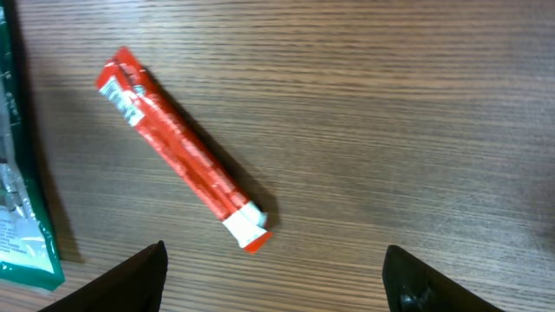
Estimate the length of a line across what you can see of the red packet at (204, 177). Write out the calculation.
Physical size ≈ 15.3 cm
Opposite edges: (106, 62), (262, 244)
Size in the image = √((262 - 106)² + (244 - 62)²) = 240 px
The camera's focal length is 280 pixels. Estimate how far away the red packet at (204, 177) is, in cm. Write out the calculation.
Depth = focal length × physical size / size in the image = 280 × 15.3 / 240 = 17.9 cm
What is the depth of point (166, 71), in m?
0.171
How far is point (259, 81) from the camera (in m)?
0.163
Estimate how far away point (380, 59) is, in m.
0.148
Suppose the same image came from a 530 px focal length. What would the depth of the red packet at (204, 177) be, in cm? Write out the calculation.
Depth = focal length × physical size / size in the image = 530 × 15.3 / 240 = 33.8 cm
